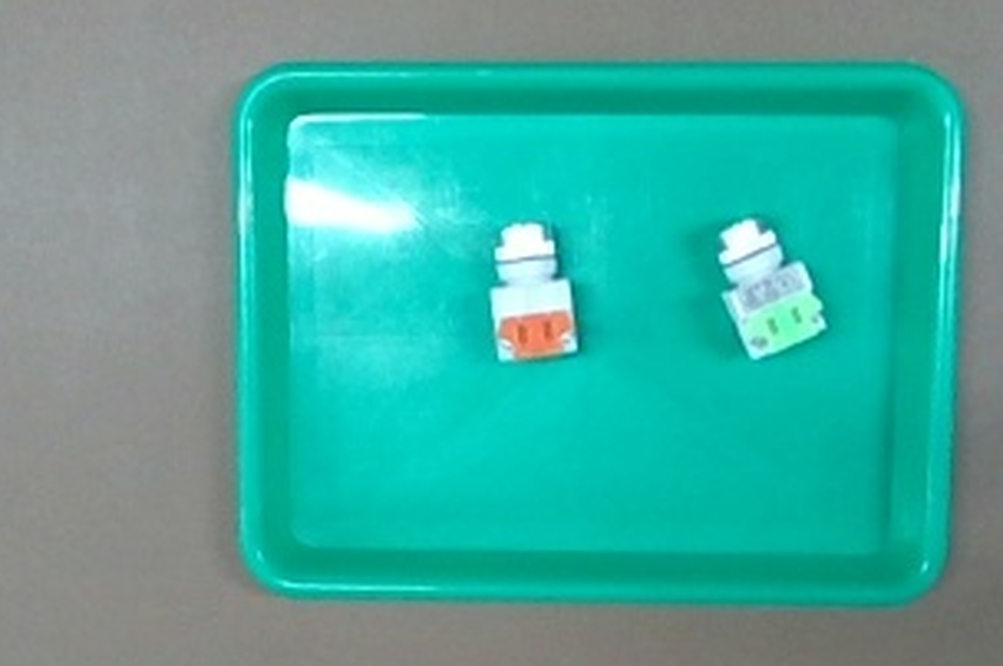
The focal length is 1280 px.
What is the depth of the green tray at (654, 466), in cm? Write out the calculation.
Physical size ≈ 33.5 cm
Edges: (239, 333), (951, 333)
Apparent size = 951 - 239 = 712 px
Distance from the camera = focal length × physical size / apparent size = 1280 × 33.5 / 712 = 60.2 cm
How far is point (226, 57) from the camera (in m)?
0.615
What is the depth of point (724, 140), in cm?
61.0
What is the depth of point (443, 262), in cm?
62.2
